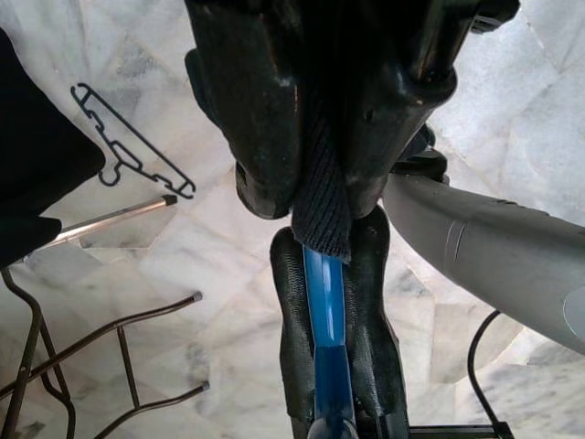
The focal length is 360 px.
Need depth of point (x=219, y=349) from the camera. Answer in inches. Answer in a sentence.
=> The depth of point (x=219, y=349) is 46.4 inches.
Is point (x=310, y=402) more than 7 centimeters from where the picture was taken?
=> yes
